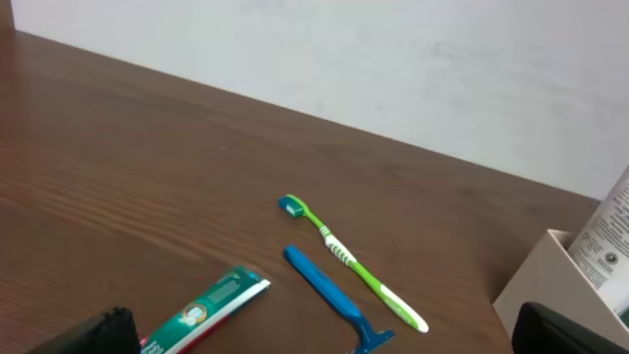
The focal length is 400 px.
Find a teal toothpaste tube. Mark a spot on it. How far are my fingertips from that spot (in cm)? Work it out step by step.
Where the fingertips would meet: at (312, 325), depth ≈ 9.5 cm
Teal toothpaste tube: at (241, 286), depth ≈ 29.6 cm
Ahead = object depth − fingertip depth = 29.6 − 9.5 = 20.1 cm
Right of the fingertips ≈ -5.5 cm
Down from the fingertips ≈ 4.1 cm
Straight-line distance = √(ahead² + right² + down²) = √(20.1² + (-5.5)² + 4.1²) = 21.2 cm
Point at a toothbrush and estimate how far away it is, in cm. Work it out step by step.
Pixel: (290, 202)
Opposite edges: (284, 197), (427, 330)
Size in pixels = √((427 − 284)² + (330 − 197)²) = 195 px
Physical size ≈ 18.3 cm
Depth = focal length × physical size / size in pixels = 400 × 18.3 / 195 = 37.5 cm
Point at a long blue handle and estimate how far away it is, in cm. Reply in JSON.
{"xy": [301, 262], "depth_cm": 33.3}
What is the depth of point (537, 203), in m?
0.555
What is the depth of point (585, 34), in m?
0.504
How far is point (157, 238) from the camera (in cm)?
33.2
